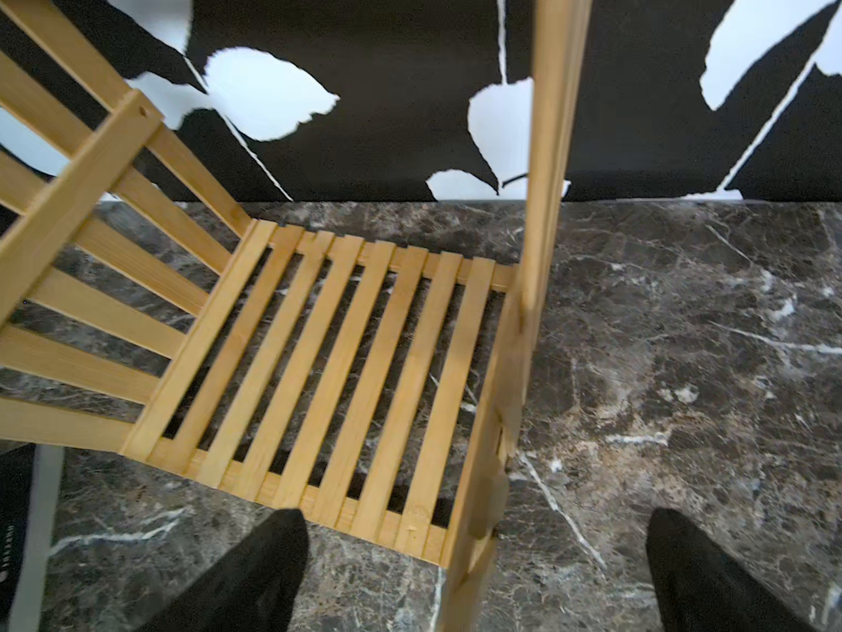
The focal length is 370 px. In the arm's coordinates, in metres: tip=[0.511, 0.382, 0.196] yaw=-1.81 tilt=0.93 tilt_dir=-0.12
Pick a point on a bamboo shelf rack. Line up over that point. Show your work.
Bamboo shelf rack: at (56, 205)
Where the gripper would land: (511, 515)
Error right in the image ≈ -0.245 m
Error up in the image ≈ 0.145 m
Image right, in the arm's axes = (cos(yaw), sin(yaw)) = (cos(-1.81), sin(-1.81)) = (-0.237, -0.972)
Image up, in the arm's axes = (-sin(yaw), cos(yaw)) = (0.972, -0.237)
Move = error right × image right + error up × image up = -0.245 × (-0.237, -0.972) + 0.145 × (0.972, -0.237) = (0.199, 0.204) m
Goal = tip + move = (0.511, 0.382) + (0.199, 0.204) = (0.710, 0.586) m
Distance to move = √(0.199² + 0.204²) = 0.285 m
Lined up before moving (within 0.02 m)? 0.285 ≥ 0.02, so no
